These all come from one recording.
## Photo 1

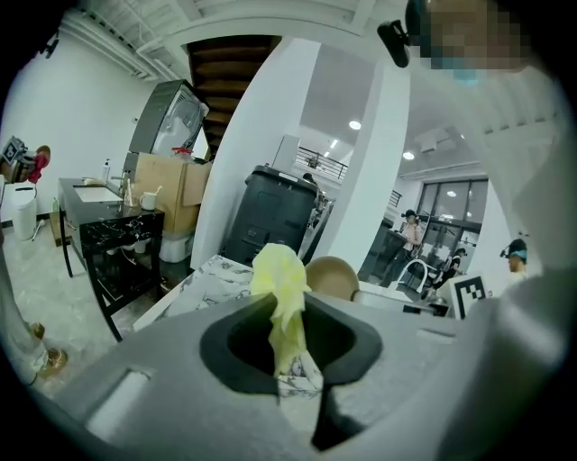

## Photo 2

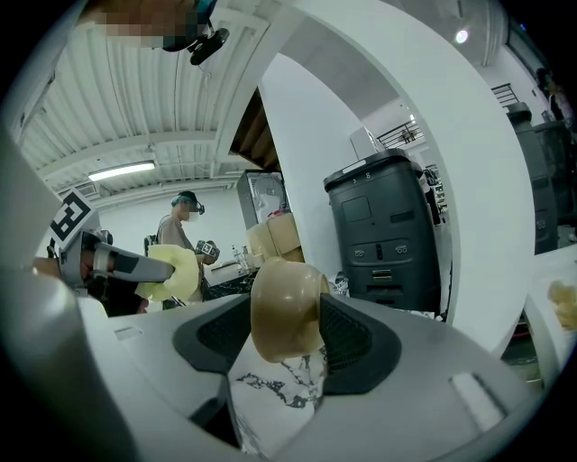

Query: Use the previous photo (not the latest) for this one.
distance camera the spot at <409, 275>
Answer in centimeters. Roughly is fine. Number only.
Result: 280
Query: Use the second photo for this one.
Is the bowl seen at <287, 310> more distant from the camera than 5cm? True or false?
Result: True
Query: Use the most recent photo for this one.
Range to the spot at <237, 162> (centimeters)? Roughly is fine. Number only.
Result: 265
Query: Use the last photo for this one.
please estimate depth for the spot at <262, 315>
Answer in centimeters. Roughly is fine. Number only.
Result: 9
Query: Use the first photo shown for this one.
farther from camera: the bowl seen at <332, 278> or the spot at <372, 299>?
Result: bowl seen at <332, 278>
